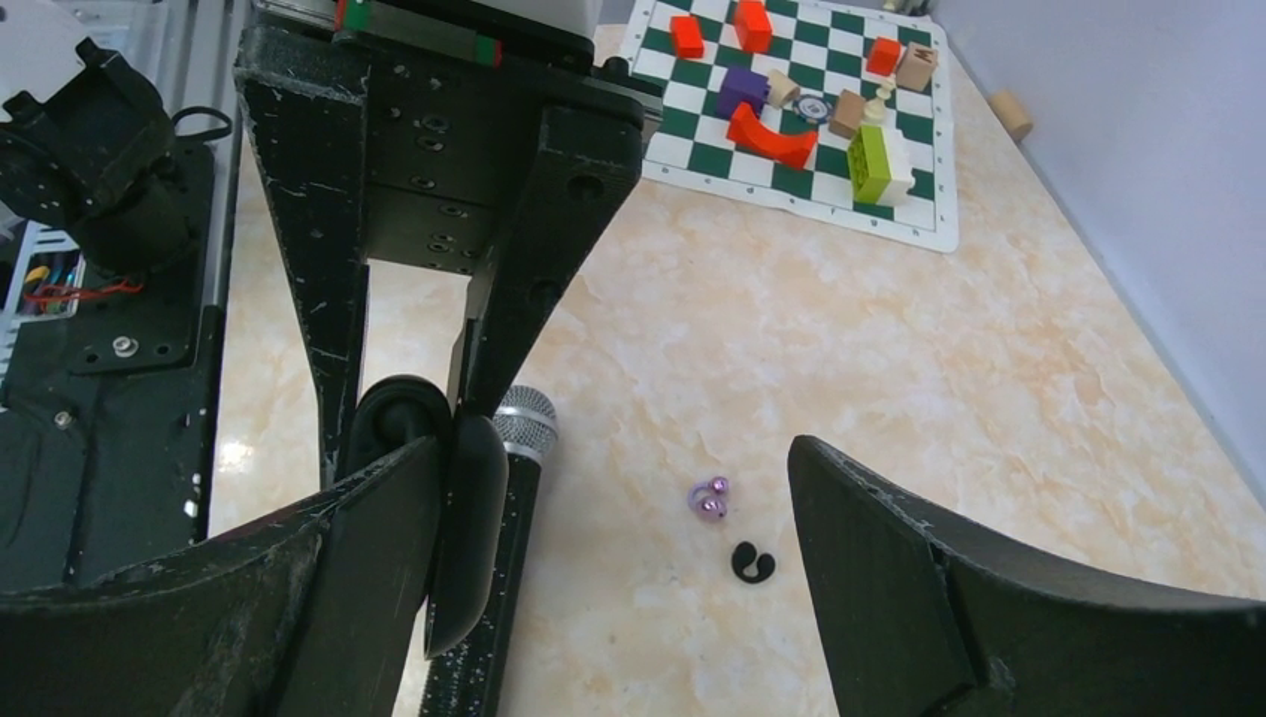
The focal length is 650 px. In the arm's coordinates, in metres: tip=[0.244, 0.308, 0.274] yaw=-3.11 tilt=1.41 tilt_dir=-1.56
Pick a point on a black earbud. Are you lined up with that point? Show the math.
Black earbud: pixel (745, 551)
Spot straight below the gripper: (557, 631)
Gap right in the image ≈ 0.114 m
Gap up in the image ≈ 0.046 m
Image right, in the arm's axes = (cos(yaw), sin(yaw)) = (cos(-3.11), sin(-3.11)) = (-1.000, -0.032)
Image up, in the arm's axes = (-sin(yaw), cos(yaw)) = (0.032, -1.000)
Move = gap right · image right + gap up · image up = 0.114 · (-1.000, -0.032) + 0.046 · (0.032, -1.000) = (-0.113, -0.050) m
Target = tip + move = (0.244, 0.308) + (-0.113, -0.050) = (0.131, 0.258) m
Distance to move = √((-0.113)² + (-0.050)²) = 0.124 m
Lined up (within 0.02 m)? 0.124 ≥ 0.02, so no
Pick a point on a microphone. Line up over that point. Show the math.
Microphone: pixel (468, 671)
Spot straight below the gripper: (557, 631)
Gap right in the image ≈ -0.045 m
Gap up in the image ≈ -0.026 m
Image right, in the arm's axes = (cos(yaw), sin(yaw)) = (cos(-3.11), sin(-3.11)) = (-1.000, -0.032)
Image up, in the arm's axes = (-sin(yaw), cos(yaw)) = (0.032, -1.000)
Move = gap right · image right + gap up · image up = -0.045 · (-1.000, -0.032) + (-0.026) · (0.032, -1.000) = (0.044, 0.027) m
Target = tip + move = (0.244, 0.308) + (0.044, 0.027) = (0.288, 0.335) m
Distance to move = √(0.044² + 0.027²) = 0.052 m
Lined up before the move (within 0.02 m)? 0.052 ≥ 0.02, so no
